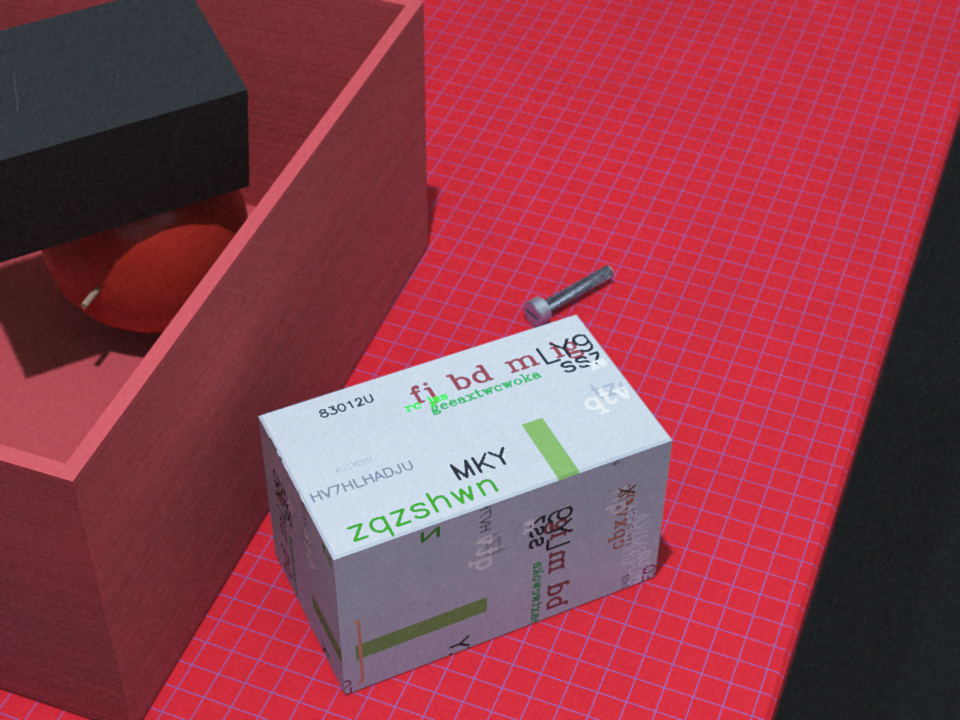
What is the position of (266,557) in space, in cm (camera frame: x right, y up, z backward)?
(-7.6, -7.0, -58.0)

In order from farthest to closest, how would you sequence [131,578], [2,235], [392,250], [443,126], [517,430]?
[443,126] > [392,250] > [2,235] > [517,430] > [131,578]

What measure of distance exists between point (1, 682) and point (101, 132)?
18.4 centimetres

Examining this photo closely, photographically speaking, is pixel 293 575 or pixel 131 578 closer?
pixel 131 578

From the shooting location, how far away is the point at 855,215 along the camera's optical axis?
28.43 inches

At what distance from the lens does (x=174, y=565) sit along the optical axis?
20.61 inches

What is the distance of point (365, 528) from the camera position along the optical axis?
497 mm

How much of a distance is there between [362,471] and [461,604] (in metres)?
0.058

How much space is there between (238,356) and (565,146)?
10.73 inches

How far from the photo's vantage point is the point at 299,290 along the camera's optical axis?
0.569 metres

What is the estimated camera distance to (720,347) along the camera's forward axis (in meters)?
0.660

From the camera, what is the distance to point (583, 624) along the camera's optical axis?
560mm

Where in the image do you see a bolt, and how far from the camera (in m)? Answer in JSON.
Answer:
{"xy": [544, 308], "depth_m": 0.661}

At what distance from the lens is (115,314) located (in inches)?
24.54

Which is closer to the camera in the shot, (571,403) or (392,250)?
(571,403)

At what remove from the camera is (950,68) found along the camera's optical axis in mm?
806

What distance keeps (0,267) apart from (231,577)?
0.645 feet

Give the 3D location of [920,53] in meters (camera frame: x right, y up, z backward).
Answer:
(0.220, 0.153, -0.815)
